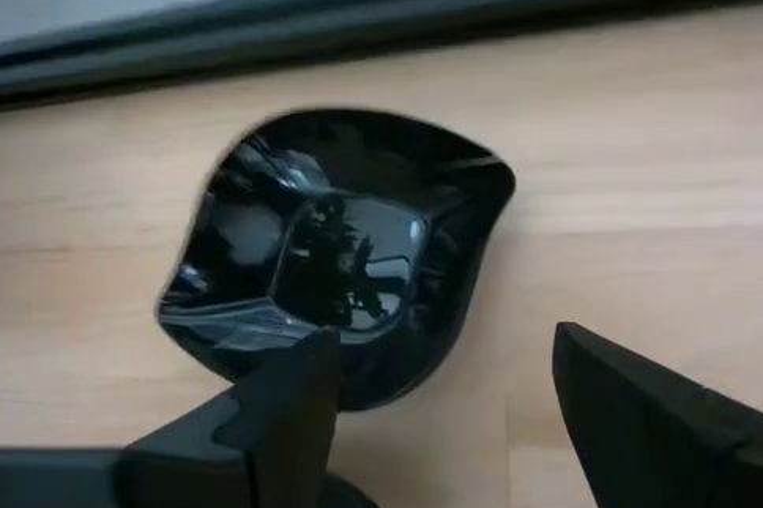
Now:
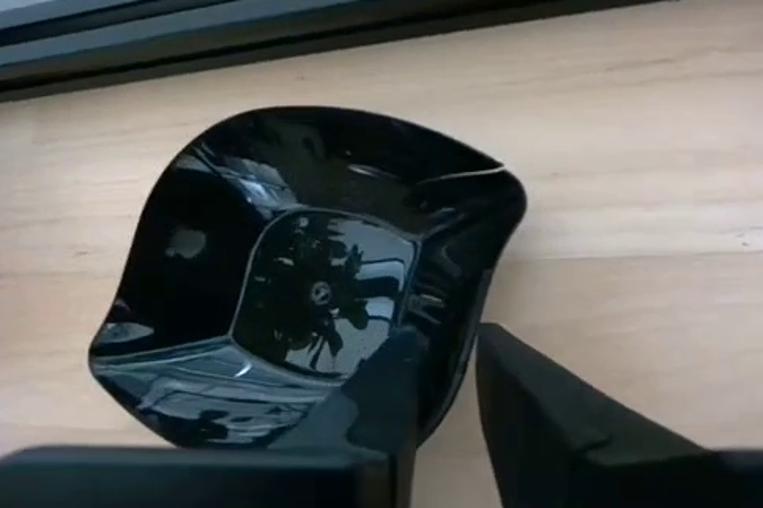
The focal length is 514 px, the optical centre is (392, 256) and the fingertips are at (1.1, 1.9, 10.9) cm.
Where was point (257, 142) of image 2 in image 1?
[301, 135]
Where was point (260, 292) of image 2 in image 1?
[295, 262]
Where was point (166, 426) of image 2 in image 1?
[227, 366]
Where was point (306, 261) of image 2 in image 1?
[335, 235]
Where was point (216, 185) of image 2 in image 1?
[267, 172]
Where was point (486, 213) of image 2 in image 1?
[483, 196]
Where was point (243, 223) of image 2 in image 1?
[285, 204]
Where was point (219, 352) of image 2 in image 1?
[261, 310]
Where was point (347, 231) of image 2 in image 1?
[370, 210]
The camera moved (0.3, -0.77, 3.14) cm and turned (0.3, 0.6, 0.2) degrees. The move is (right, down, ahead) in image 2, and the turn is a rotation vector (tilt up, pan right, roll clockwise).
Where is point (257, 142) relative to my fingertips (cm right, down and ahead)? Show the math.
In image 1: (301, 135)
Lens distortion: small
Without the rotation = (301, 135) rotated by (-0.3, -0.6, -0.2) degrees = (295, 138)
Parallax in x = 295 − 257 = 38 px
Pixels from centre = 295 − 392 = -97 px
Depth = (focal length × move right − pixels from centre × move ahead) ÷ parallax = (514 × 0.3 − (-97) × 3.14) ÷ 38 = (154.2 − (-304.58)) ÷ 38 = 458.78 ÷ 38 = 12.1 cm
Right of the camera = (x − centre x) × depth ÷ focal length = (257 − 392) × 12.1 ÷ 514 = -3.2 cm
Down from the camera = (y − centre y) × depth ÷ focal length = (142 − 256) × 12.1 ÷ 514 = -2.7 cm
From the fingertips = (right, down, depth) − fingertips = (-3.2, -2.7, 12.1) − (1.1, 1.9, 10.9) = (-4.3, -4.6, 1.2) cm
Between the fingers? no
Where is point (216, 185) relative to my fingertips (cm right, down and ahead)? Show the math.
In image 1: (267, 172)
Lens distortion: small
Without the rotation = (267, 172) rotated by (-0.3, -0.6, -0.2) degrees = (261, 175)
Parallax in x = 261 − 216 = 45 px
Pixels from centre = 261 − 392 = -131 px
Depth = (focal length × move right − pixels from centre × move ahead) ÷ parallax = (514 × 0.3 − (-131) × 3.14) ÷ 45 = (154.2 − (-411.34)) ÷ 45 = 565.54 ÷ 45 = 12.6 cm
Right of the camera = (x − centre x) × depth ÷ focal length = (216 − 392) × 12.6 ÷ 514 = -4.3 cm
Down from the camera = (y − centre y) × depth ÷ focal length = (185 − 256) × 12.6 ÷ 514 = -1.7 cm
From the fingertips = (right, down, depth) − fingertips = (-4.3, -1.7, 12.6) − (1.1, 1.9, 10.9) = (-5.4, -3.6, 1.7) cm
Between the fingers? no
